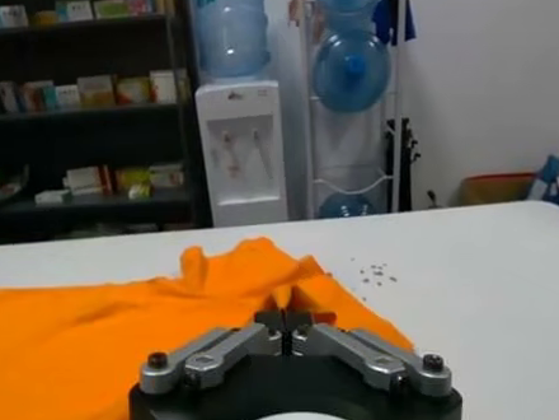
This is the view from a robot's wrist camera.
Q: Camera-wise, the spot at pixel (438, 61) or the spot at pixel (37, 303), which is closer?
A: the spot at pixel (37, 303)
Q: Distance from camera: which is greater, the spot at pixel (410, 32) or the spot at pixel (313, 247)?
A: the spot at pixel (410, 32)
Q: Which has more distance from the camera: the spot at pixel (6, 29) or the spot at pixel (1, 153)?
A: the spot at pixel (1, 153)
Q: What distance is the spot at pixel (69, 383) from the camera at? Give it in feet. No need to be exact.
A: 1 foot
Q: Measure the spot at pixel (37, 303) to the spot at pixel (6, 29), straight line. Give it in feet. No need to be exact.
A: 5 feet
